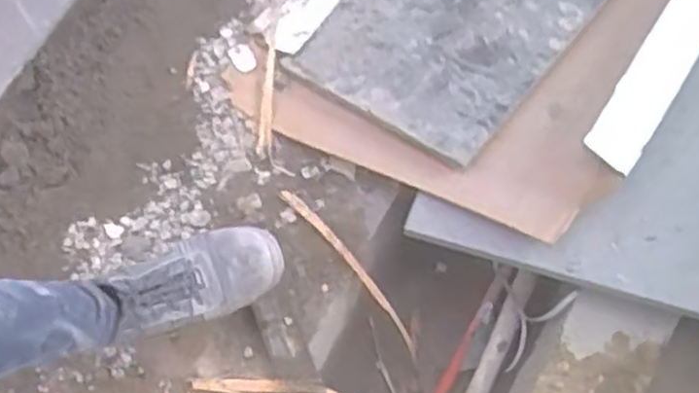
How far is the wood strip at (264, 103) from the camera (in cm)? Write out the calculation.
Edge pixels: (270, 33), (264, 159)
Actual size ≈ 20.2 cm
Size in pixels = √((270 − 264)² + (159 − 33)²) = 126 px
Focal length ≈ 750 px
Depth = focal length × actual size / size in pixels = 750 × 20.2 / 126 = 120.2 cm
